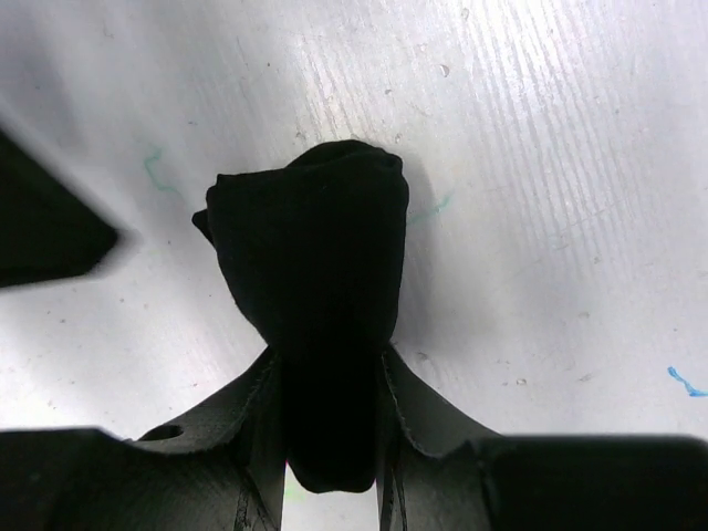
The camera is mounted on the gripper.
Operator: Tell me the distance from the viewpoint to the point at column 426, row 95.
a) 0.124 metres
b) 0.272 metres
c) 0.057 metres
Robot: a
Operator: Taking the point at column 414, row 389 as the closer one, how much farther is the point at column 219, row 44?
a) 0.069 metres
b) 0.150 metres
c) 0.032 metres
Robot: c
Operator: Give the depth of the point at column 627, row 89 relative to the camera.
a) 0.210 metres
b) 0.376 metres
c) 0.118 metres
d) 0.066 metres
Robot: c
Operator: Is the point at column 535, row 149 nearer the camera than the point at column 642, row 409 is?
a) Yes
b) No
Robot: a
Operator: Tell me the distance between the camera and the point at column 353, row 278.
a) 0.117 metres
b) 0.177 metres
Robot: a
